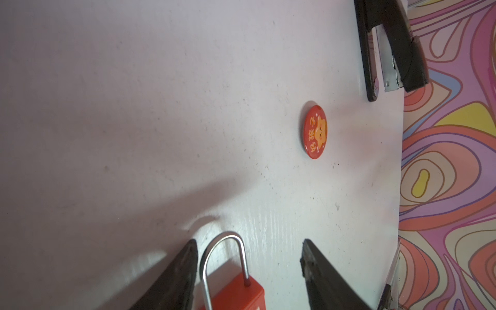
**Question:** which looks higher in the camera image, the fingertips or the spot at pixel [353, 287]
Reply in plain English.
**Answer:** The fingertips are higher in the camera image.

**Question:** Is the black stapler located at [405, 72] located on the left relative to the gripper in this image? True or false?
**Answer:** false

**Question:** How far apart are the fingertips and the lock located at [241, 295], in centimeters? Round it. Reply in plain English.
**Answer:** Right now, the lock located at [241, 295] is 3 cm from the gripper tips.

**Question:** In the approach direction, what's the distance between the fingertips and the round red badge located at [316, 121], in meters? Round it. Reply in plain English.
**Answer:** Along where the gripper points, the separation between its tips and the round red badge located at [316, 121] is 0.10 m.

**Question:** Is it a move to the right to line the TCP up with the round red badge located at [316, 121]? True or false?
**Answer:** true

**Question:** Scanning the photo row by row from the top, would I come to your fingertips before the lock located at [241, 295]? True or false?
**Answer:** True.

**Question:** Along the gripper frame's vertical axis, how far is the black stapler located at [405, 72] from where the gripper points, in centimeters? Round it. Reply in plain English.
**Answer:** For the arm to point straight at the black stapler located at [405, 72], its up/down shift in the gripper's own frame is 7 cm up.

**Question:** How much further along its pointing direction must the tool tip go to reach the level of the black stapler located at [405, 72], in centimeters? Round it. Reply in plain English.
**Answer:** Ignoring sideways offset, the black stapler located at [405, 72] is ahead of the fingertips along the approach axis by 20 cm.

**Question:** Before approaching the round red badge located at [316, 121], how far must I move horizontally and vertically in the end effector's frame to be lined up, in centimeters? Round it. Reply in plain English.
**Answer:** Aligning the claw with the round red badge located at [316, 121] in the gripper's own frame takes 7 cm right and 4 cm up.

